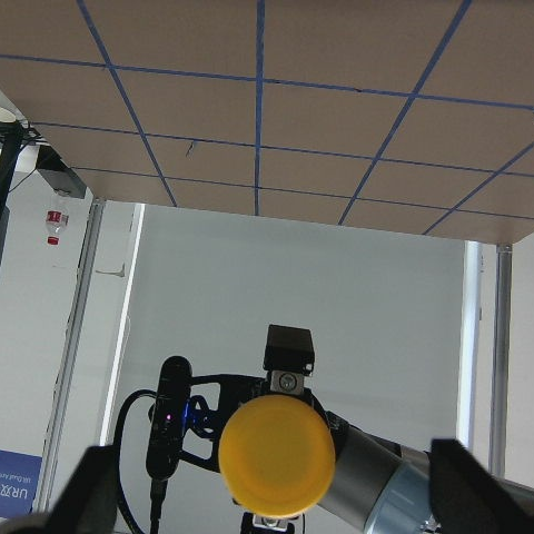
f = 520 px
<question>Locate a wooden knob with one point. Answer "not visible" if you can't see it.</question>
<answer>not visible</answer>
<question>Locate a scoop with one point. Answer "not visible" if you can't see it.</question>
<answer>not visible</answer>
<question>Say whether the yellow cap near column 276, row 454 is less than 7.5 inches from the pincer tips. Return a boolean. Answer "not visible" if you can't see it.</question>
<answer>True</answer>
